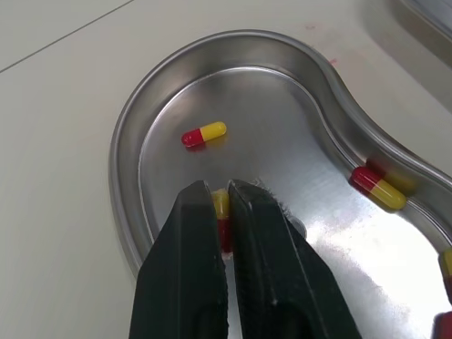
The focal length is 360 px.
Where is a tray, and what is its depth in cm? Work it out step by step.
Location: (295, 139)
Endpoints: (120, 115), (440, 251)
Span in the image = sqrt((440 - 120)^2 + (251 - 115)^2) = 348 px
Actual span: about 14.5 cm
Distance from the camera = focal length * actual span / span in the image = 360 * 14.5 / 348 = 15.0 cm
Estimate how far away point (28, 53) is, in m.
0.259
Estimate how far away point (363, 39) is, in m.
0.187
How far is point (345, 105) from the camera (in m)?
0.149
